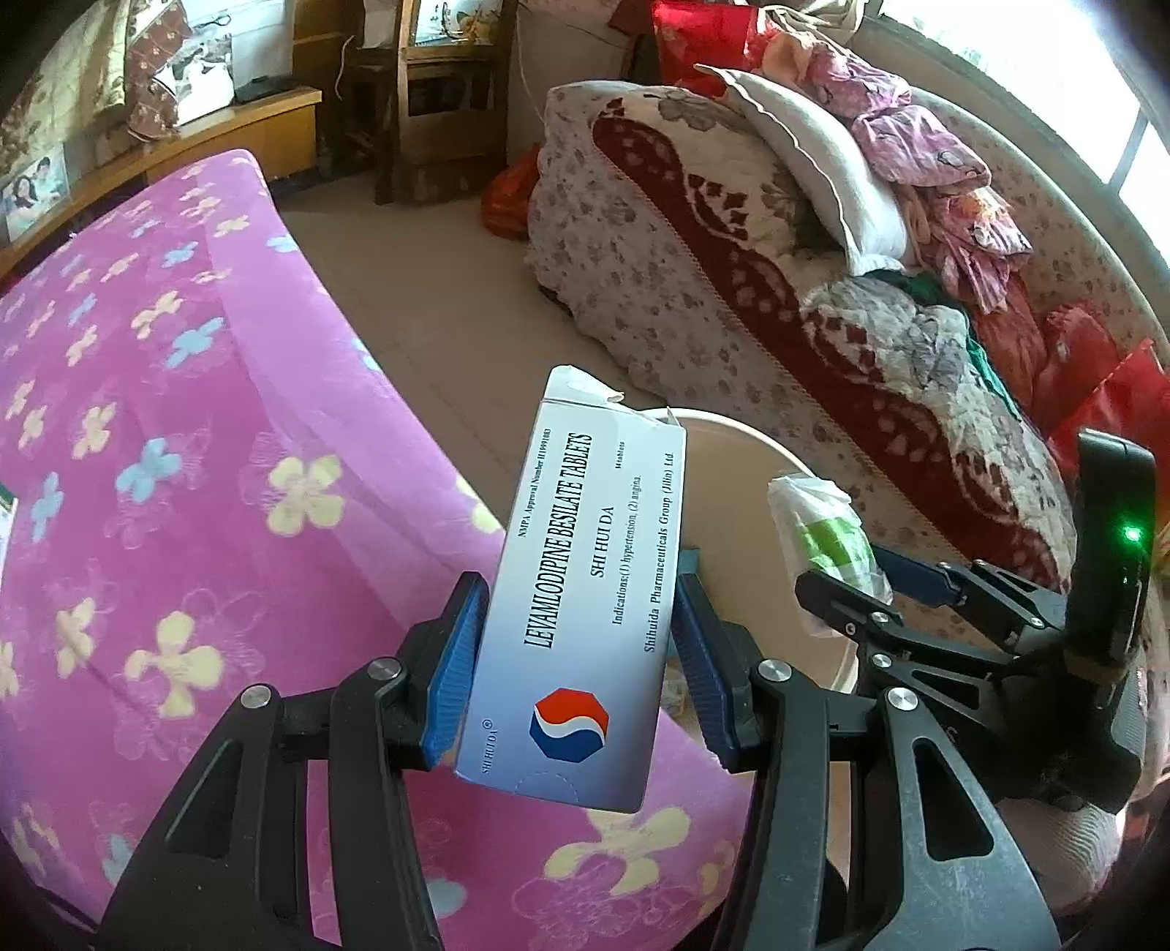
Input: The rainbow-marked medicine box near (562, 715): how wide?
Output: The rainbow-marked medicine box near (562, 715): about 4.4 cm.
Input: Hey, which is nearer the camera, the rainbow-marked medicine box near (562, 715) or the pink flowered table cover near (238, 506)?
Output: Going with the rainbow-marked medicine box.
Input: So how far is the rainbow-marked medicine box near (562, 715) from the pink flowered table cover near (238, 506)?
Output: Around 15.5 cm.
